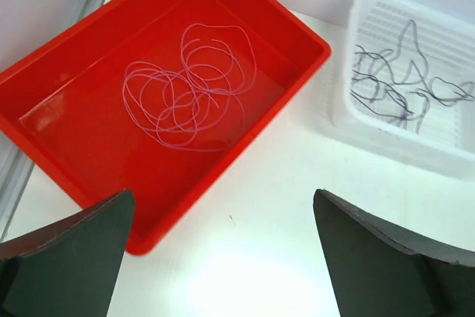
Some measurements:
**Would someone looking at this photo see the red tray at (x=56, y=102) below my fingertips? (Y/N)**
N

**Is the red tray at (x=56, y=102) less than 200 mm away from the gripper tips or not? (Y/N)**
N

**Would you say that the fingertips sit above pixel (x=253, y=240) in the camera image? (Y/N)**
Y

